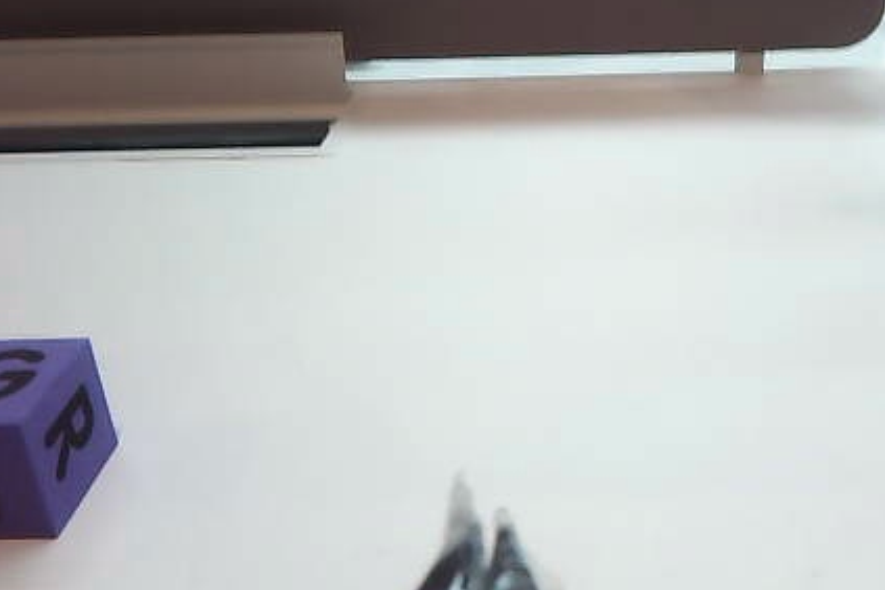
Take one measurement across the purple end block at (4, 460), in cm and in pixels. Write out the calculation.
Real size ≈ 6.9 cm
Edges: (4, 339), (4, 538)
Size in pixels = 538 - 339 = 199 px
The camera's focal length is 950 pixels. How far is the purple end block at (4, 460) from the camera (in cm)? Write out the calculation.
Depth = focal length × real size / size in pixels = 950 × 6.9 / 199 = 32.9 cm
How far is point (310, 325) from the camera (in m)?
0.45
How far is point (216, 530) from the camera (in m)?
0.33
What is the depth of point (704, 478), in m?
0.35
